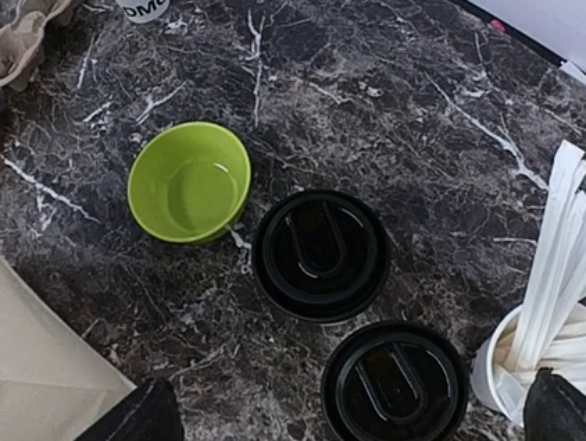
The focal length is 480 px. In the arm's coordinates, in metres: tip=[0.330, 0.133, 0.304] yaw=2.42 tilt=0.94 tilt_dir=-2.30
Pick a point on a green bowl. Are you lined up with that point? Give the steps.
Green bowl: pixel (190, 174)
Where the gripper would land if lowered straight down: (350, 403)
Offset right in the image ≈ -0.150 m
Offset up in the image ≈ 0.199 m
Image right, in the arm's axes = (cos(yaw), sin(yaw)) = (cos(2.42), sin(2.42)) = (-0.751, 0.661)
Image up, in the arm's axes = (-sin(yaw), cos(yaw)) = (-0.661, -0.751)
Move = offset right · image right + offset up · image up = -0.150 · (-0.751, 0.661) + 0.199 · (-0.661, -0.751) = (-0.019, -0.249) m
New position = tip + move = (0.330, 0.133) + (-0.019, -0.249) = (0.311, -0.116) m
Distance to move = √((-0.019)² + (-0.249)²) = 0.250 m
Lined up (within 0.02 m)? 0.250 ≥ 0.02, so no
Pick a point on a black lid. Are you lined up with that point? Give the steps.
Black lid: pixel (395, 380)
Where the gripper would land if lowered straight down: (350, 403)
Offset right in the image ≈ 0.026 m
Offset up in the image ≈ 0.012 m
Image right, in the arm's axes = (cos(yaw), sin(yaw)) = (cos(2.42), sin(2.42)) = (-0.751, 0.661)
Image up, in the arm's axes = (-sin(yaw), cos(yaw)) = (-0.661, -0.751)
Move = offset right · image right + offset up · image up = 0.026 · (-0.751, 0.661) + 0.012 · (-0.661, -0.751) = (-0.027, 0.008) m
New position = tip + move = (0.330, 0.133) + (-0.027, 0.008) = (0.303, 0.141) m
Distance to move = √((-0.027)² + 0.008²) = 0.028 m
Lined up (within 0.02 m)? 0.028 ≥ 0.02, so no
